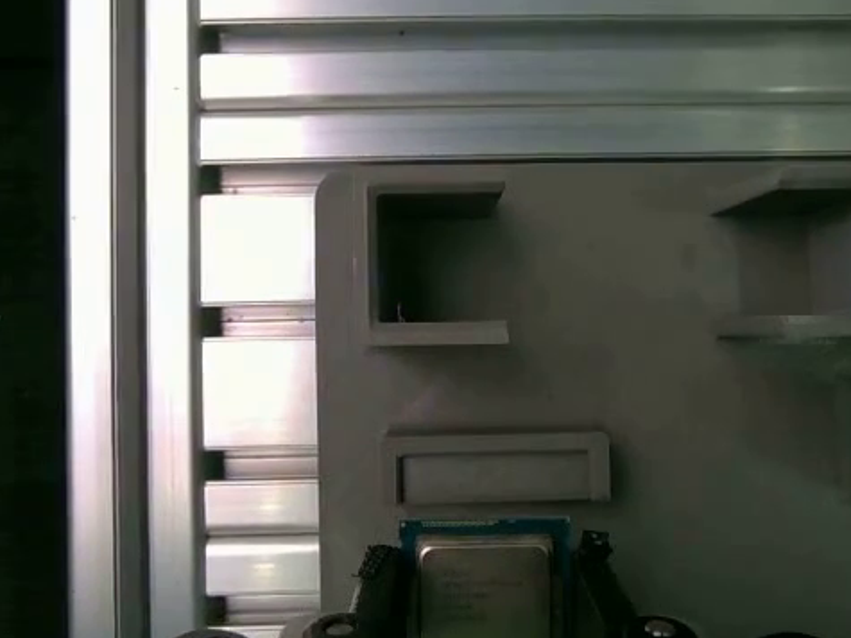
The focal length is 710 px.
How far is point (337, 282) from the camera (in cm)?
19.5
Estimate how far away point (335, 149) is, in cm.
20.2
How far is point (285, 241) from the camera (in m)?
0.200
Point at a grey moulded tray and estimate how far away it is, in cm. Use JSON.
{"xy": [828, 241], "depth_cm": 18.3}
